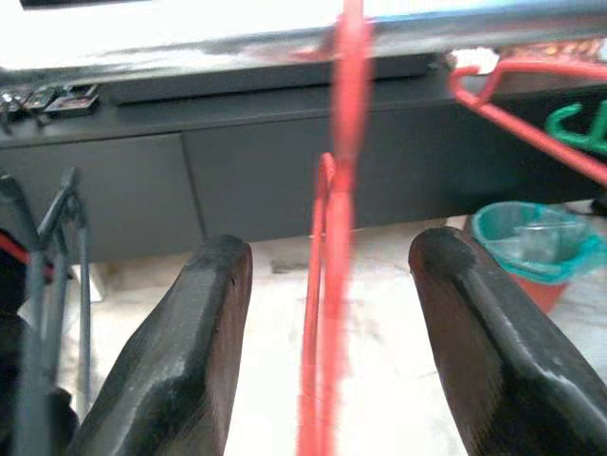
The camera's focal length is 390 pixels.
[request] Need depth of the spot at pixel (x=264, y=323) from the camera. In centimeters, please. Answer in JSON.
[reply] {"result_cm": 103.1}
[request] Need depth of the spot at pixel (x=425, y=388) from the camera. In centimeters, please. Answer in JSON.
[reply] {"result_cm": 88.0}
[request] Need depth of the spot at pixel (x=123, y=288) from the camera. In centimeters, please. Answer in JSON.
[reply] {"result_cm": 112.1}
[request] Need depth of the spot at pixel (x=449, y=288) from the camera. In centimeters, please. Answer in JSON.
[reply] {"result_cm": 7.6}
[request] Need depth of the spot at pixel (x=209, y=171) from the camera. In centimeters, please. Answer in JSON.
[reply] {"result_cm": 84.9}
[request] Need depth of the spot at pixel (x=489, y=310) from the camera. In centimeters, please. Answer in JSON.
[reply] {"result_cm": 6.5}
